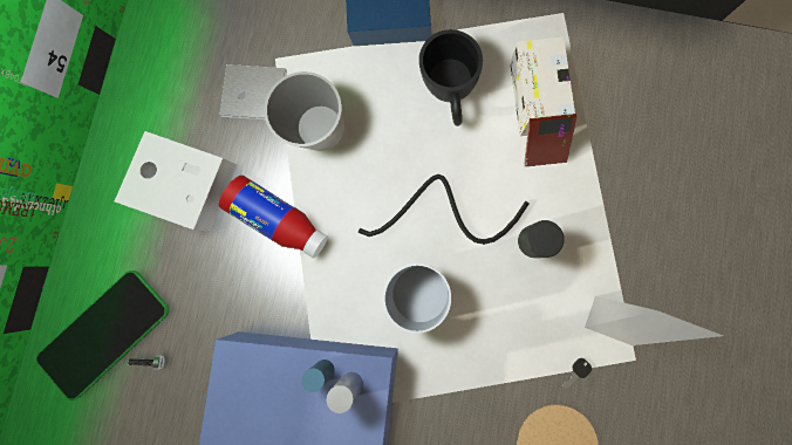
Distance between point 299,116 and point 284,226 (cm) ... 13.9 centimetres
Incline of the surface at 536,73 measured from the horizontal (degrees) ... 0°
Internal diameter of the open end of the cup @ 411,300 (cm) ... 6.7 centimetres
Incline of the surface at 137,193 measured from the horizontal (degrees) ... 0°
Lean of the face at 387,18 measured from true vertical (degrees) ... 90°
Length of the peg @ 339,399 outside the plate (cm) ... 6.7 centimetres
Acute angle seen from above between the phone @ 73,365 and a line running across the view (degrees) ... 44°
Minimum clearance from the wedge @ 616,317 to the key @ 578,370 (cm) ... 3.3 centimetres
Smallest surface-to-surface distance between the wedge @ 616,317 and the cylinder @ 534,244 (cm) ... 7.5 centimetres
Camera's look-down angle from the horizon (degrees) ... 84°
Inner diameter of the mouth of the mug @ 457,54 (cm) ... 6.3 centimetres
